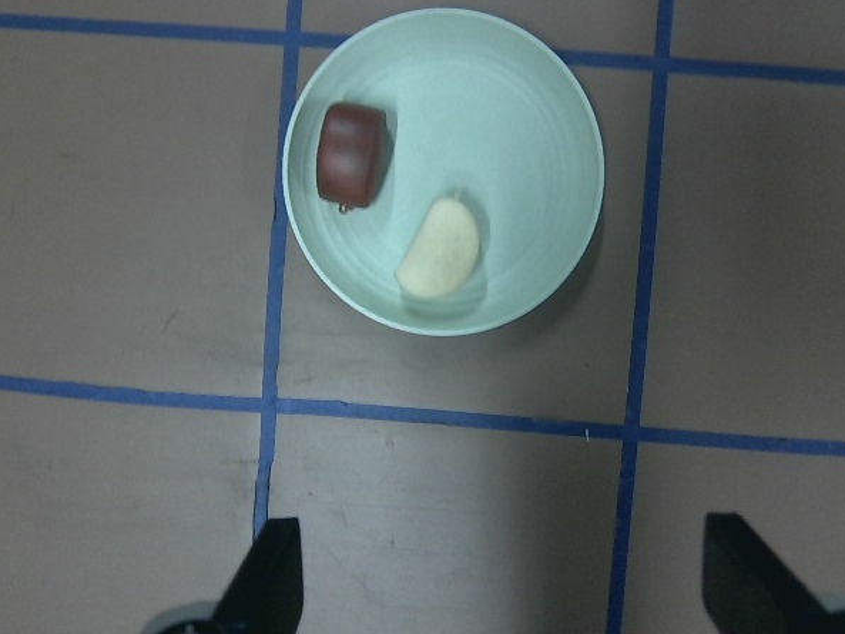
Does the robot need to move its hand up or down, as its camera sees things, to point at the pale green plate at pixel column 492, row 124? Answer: up
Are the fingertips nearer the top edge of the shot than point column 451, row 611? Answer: yes
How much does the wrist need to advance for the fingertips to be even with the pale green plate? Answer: roughly 284 mm
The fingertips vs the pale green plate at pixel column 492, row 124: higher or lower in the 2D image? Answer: lower
